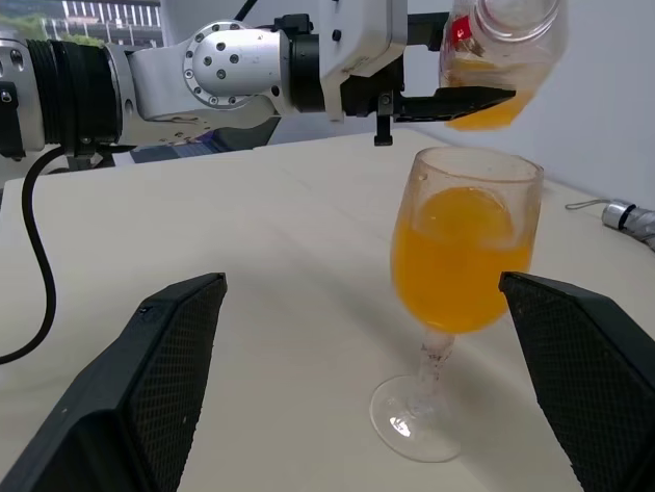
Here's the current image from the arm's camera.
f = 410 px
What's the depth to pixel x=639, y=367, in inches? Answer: 2.4 inches
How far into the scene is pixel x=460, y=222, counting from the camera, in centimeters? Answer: 18.9 centimeters
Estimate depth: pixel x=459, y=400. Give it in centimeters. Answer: 28.6 centimeters
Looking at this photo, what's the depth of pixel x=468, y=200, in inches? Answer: 7.4 inches
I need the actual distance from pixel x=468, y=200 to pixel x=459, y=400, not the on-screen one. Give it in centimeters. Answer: 16.5 centimeters
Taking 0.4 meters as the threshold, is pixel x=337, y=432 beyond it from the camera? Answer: Nope
